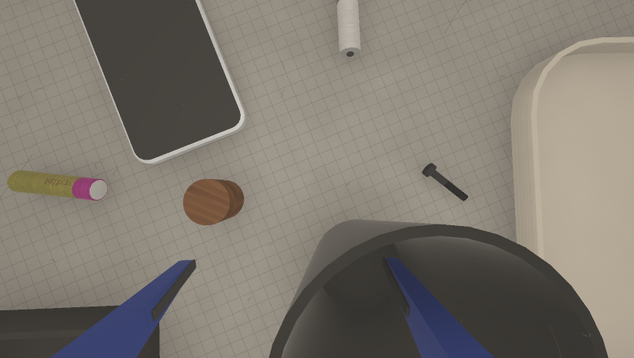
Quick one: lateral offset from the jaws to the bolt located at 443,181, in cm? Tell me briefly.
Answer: Roughly 9.9 centimetres to the right.
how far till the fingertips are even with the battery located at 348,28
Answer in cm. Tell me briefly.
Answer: 7.9 centimetres from the fingertips.
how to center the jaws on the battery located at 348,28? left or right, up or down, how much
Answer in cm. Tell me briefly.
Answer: Adjust 3.5 centimetres to the right and 11.9 centimetres up.
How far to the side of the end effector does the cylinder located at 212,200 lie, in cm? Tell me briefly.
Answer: Maybe 4.6 centimetres to the left.
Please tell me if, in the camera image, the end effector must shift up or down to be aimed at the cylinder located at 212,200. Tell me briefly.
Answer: Up, toward the cylinder located at 212,200.
